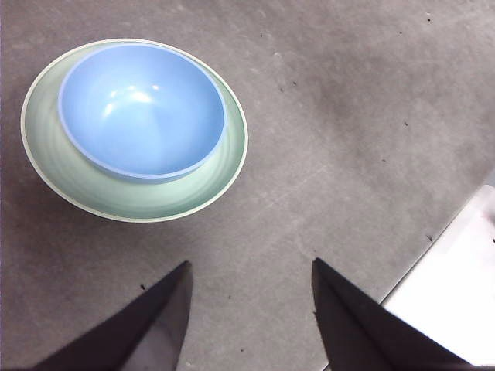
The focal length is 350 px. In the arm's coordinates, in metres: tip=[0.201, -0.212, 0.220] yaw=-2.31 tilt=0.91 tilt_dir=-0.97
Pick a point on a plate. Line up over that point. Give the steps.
Plate: at (124, 196)
Spot straight below the gripper: (188, 339)
Error right in the picture ≈ -0.068 m
Error up in the picture ≈ 0.111 m
Picture right, in the arm's axes = (cos(yaw), sin(yaw)) = (cos(-2.31), sin(-2.31)) = (-0.674, -0.739)
Picture up, in the arm's axes = (-sin(yaw), cos(yaw)) = (0.739, -0.674)
Move = error right × picture right + error up × picture up = -0.068 × (-0.674, -0.739) + 0.111 × (0.739, -0.674) = (0.128, -0.025) m
Target = tip + move = (0.201, -0.212) + (0.128, -0.025) = (0.329, -0.237) m
Distance to move = √(0.128² + (-0.025)²) = 0.130 m
Lined up before moving (within 0.02 m)? 0.130 ≥ 0.02, so no
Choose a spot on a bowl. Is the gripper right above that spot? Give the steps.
Bowl: at (141, 109)
Spot straight below the gripper: (188, 339)
Error right in the picture ≈ -0.067 m
Error up in the picture ≈ 0.208 m
Picture right, in the arm's axes = (cos(yaw), sin(yaw)) = (cos(-2.31), sin(-2.31)) = (-0.674, -0.739)
Picture up, in the arm's axes = (-sin(yaw), cos(yaw)) = (0.739, -0.674)
Move = error right × picture right + error up × picture up = -0.067 × (-0.674, -0.739) + 0.208 × (0.739, -0.674) = (0.199, -0.091) m
Target = tip + move = (0.201, -0.212) + (0.199, -0.091) = (0.400, -0.303) m
Distance to move = √(0.199² + (-0.091)²) = 0.219 m
Lined up (within 0.02 m)? 0.219 ≥ 0.02, so no
